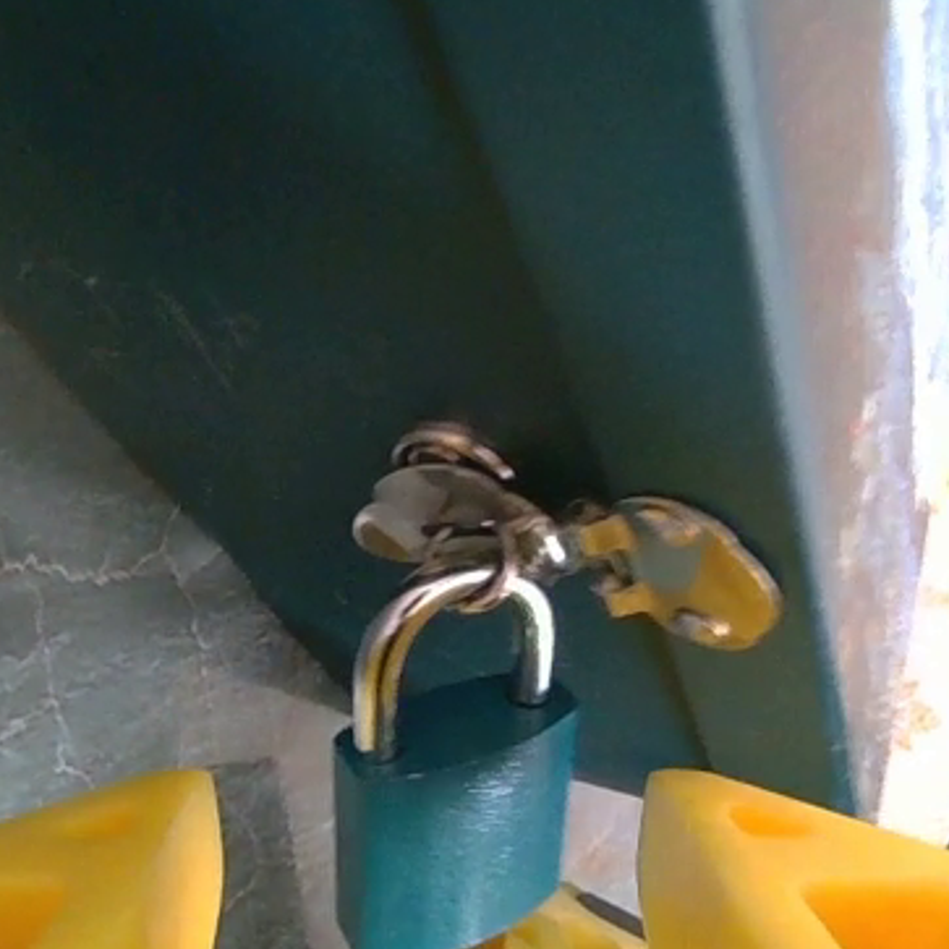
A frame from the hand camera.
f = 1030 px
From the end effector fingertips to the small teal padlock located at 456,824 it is 6 millimetres.
